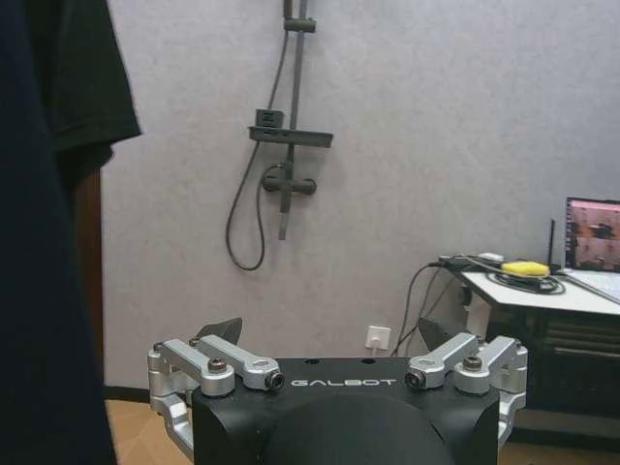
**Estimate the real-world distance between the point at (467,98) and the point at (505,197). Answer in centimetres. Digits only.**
37.1

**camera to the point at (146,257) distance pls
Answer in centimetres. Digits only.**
143.5

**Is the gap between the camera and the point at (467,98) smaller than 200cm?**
Yes.

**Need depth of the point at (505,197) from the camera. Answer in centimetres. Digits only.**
135.0

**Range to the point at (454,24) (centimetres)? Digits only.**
126.0

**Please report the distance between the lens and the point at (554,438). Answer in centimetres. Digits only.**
149.3

